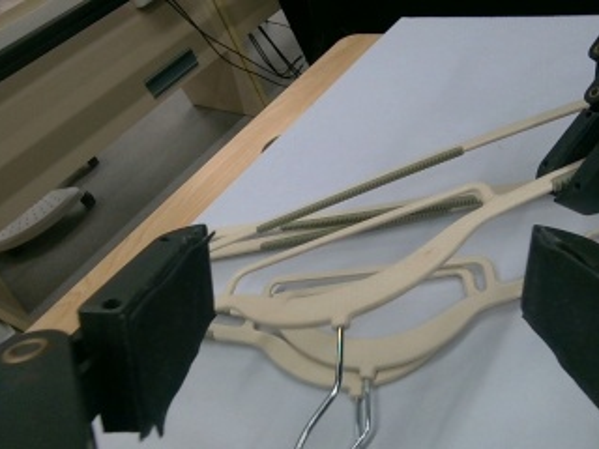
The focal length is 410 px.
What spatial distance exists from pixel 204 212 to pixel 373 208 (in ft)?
0.548

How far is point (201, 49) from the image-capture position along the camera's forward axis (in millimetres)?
1446

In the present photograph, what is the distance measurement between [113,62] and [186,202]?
40.79 inches

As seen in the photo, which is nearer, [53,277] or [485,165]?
[485,165]

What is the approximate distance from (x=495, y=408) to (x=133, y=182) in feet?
5.690

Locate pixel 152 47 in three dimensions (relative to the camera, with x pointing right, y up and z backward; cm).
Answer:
(-47.2, 57.1, -132.7)

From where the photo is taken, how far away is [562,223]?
25.0 centimetres

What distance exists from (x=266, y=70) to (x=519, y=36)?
139.2 cm

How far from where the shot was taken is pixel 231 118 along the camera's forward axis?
1.789m

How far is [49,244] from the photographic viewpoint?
1.640 metres

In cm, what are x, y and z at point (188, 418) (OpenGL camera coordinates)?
(-7.0, -12.2, -25.8)

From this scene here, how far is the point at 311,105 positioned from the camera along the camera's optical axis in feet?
1.495

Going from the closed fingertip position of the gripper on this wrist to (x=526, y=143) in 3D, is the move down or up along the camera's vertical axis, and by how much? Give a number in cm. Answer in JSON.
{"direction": "up", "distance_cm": 7.0}

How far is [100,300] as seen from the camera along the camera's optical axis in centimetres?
7.0

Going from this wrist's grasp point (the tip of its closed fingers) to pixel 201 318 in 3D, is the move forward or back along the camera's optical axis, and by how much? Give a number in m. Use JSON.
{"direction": "back", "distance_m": 0.018}

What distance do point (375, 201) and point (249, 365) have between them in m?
0.156

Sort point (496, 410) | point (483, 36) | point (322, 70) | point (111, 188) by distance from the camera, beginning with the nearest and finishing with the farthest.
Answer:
point (496, 410)
point (483, 36)
point (322, 70)
point (111, 188)

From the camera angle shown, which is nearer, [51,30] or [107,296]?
[107,296]

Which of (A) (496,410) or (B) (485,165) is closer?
(A) (496,410)

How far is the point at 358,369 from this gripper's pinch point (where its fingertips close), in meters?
0.146

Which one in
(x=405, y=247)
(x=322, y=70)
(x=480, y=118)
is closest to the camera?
(x=405, y=247)

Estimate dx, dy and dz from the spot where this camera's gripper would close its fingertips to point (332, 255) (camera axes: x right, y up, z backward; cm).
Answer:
(0.8, -1.7, -19.1)

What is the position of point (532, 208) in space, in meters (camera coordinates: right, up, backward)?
(0.159, 0.011, -0.266)

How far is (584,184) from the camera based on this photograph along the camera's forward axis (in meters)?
0.164

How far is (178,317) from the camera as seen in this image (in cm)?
8.3

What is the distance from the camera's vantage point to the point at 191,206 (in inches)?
17.48

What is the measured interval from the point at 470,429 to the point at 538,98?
279 millimetres
